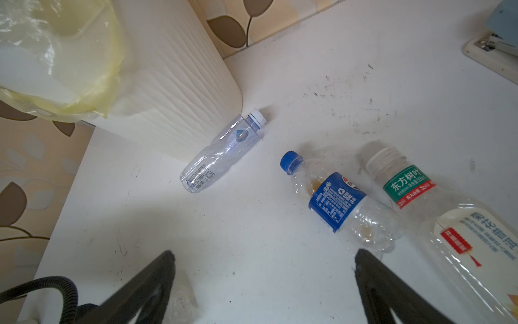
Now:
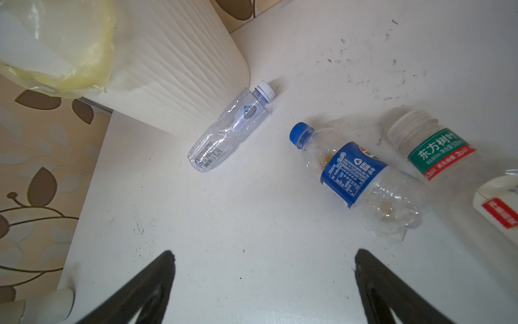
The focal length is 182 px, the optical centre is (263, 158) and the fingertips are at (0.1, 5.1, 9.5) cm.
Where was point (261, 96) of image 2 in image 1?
[253, 123]
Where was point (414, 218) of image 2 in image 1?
[389, 244]
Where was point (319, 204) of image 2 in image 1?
[307, 227]
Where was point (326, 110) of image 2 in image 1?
[313, 139]
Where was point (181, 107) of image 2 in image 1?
[177, 131]
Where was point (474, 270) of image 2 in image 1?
[439, 290]
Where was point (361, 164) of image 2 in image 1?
[344, 194]
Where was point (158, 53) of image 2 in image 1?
[160, 83]
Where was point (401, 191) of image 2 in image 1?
[378, 219]
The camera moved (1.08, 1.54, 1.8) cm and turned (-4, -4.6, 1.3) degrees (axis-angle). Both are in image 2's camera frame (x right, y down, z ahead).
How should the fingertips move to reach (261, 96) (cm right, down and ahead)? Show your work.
In image 1: (253, 123)
Lens distortion: small, but non-square pixels can throw off triangulation
Depth by eye ≈ 29.9 cm
Right of the camera ≈ -0.3 cm
Down from the camera ≈ -9.5 cm
Offset = (right, down, depth) - fingertips = (-0.3, -9.5, 29.9) - (0.1, 5.1, 9.5) = (-0.4, -14.6, 20.4) cm
Between the fingers? no
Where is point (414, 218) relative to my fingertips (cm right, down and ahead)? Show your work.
In image 1: (389, 244)
Lens distortion: small, but non-square pixels can throw off triangulation
Depth by eye ≈ 14.9 cm
Right of the camera ≈ 12.4 cm
Down from the camera ≈ 4.6 cm
Offset = (right, down, depth) - fingertips = (12.4, 4.6, 14.9) - (0.1, 5.1, 9.5) = (12.3, -0.5, 5.4) cm
Between the fingers? no
